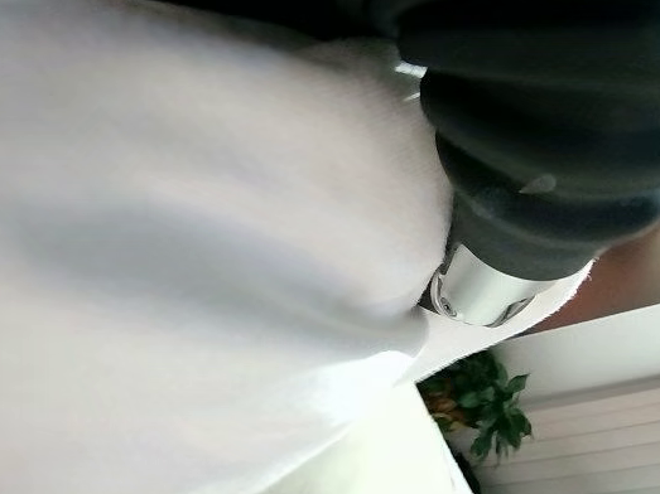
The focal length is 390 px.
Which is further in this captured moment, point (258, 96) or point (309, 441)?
point (309, 441)

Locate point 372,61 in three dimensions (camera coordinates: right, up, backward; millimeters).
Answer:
(7, 30, -65)

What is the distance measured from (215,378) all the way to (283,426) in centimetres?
2.4

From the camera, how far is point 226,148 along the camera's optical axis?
68mm

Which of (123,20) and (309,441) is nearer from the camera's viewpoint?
(123,20)

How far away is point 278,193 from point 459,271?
0.036m

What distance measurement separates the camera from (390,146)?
68 millimetres

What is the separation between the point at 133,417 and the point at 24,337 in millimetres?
26

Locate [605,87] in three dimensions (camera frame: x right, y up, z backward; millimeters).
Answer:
(26, 15, -38)

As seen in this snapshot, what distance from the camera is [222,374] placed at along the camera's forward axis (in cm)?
7.9

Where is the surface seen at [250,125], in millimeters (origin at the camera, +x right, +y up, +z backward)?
(-13, 21, -67)

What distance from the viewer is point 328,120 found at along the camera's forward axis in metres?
0.066

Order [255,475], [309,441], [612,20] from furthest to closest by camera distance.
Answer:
[309,441] → [255,475] → [612,20]

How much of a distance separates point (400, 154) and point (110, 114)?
0.165 feet

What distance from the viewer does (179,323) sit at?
0.074 metres

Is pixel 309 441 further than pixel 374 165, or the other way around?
pixel 309 441

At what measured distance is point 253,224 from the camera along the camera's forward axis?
72mm

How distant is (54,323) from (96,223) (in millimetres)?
18

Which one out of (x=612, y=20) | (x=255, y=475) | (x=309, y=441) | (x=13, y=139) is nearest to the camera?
(x=612, y=20)

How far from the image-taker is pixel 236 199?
0.232 feet

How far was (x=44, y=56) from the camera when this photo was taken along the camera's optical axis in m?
0.062

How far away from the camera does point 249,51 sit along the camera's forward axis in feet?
0.212
